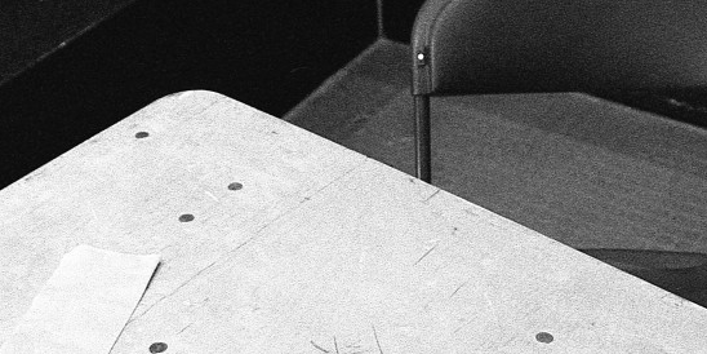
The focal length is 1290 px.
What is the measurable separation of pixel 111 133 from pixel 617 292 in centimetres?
71

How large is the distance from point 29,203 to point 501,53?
72 cm

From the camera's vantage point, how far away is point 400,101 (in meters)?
3.24

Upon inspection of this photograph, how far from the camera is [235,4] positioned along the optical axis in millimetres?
2917

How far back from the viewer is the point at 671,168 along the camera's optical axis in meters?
2.93

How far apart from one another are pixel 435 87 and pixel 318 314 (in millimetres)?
597

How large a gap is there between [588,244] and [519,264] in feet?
4.21

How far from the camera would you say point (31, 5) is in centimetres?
253

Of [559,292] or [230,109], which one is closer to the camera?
[559,292]

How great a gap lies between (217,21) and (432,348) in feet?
5.53

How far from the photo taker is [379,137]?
3.11m

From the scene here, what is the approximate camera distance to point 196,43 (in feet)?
9.32

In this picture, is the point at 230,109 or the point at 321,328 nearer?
the point at 321,328

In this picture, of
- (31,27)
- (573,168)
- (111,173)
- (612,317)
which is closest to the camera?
(612,317)

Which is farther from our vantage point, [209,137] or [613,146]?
[613,146]

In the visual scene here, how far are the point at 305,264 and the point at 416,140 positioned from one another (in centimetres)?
50

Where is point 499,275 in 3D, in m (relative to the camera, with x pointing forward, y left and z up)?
(1.41, -0.16, -0.11)

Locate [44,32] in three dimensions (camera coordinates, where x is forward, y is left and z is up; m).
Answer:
(2.47, 0.59, 0.27)

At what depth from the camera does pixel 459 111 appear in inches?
125

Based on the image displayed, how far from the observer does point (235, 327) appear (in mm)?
1357

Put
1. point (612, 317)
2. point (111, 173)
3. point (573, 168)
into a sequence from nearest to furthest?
point (612, 317)
point (111, 173)
point (573, 168)

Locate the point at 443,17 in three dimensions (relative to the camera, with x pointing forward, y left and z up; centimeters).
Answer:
(185, -13, 23)

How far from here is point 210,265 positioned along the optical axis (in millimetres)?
1451
